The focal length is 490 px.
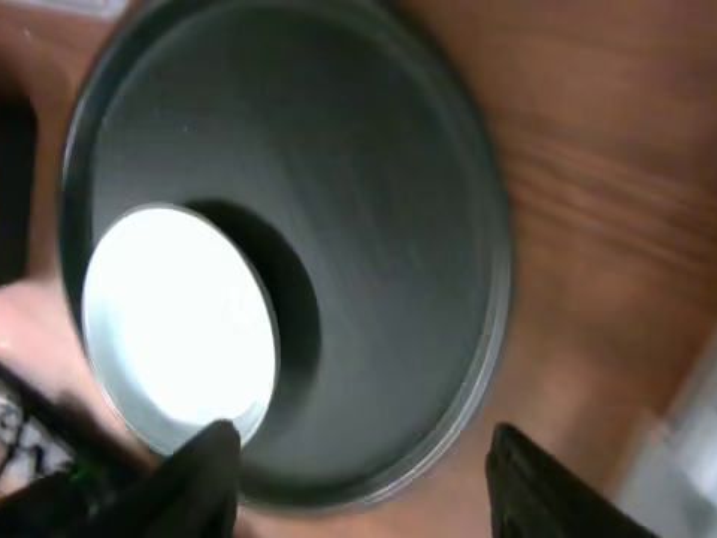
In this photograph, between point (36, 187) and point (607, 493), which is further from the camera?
point (36, 187)

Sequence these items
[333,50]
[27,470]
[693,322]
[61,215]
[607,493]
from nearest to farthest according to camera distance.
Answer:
[693,322] < [607,493] < [333,50] < [61,215] < [27,470]

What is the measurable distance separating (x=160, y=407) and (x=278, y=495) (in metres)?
0.123

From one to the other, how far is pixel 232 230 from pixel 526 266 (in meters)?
0.199

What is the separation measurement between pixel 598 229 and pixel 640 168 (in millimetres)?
35

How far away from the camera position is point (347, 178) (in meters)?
0.298

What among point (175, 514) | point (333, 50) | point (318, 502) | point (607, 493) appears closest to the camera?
point (175, 514)

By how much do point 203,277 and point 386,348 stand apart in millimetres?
147

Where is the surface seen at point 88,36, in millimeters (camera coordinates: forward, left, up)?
(380, 213, 184)

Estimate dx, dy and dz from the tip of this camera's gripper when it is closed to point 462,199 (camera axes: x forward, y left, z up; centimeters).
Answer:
(17.3, -5.7, 7.3)

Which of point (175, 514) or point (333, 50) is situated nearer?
point (175, 514)

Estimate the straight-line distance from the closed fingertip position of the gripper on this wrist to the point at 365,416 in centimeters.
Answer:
22.9

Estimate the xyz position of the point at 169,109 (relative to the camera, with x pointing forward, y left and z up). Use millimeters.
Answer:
(352, 138, 116)

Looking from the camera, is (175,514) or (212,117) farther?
(212,117)

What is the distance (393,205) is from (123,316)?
25.2cm

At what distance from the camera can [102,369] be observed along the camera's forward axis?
1.303ft

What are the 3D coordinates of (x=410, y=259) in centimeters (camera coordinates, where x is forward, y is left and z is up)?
(28.7, -3.1, 0.6)

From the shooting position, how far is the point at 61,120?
1.331 feet

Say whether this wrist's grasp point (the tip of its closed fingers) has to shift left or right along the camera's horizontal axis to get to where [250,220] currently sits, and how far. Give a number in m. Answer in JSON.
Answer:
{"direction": "left", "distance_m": 0.075}

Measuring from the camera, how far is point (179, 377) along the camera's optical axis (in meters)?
0.383

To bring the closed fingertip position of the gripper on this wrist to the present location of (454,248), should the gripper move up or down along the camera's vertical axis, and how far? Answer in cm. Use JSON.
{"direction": "up", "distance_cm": 4.6}

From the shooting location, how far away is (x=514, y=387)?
0.274 meters

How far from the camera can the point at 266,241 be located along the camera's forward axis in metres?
0.331

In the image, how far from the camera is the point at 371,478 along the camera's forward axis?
1.032 ft

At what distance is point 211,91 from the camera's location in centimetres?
33.4

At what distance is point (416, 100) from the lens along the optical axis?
0.272m

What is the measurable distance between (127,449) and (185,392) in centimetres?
10.4
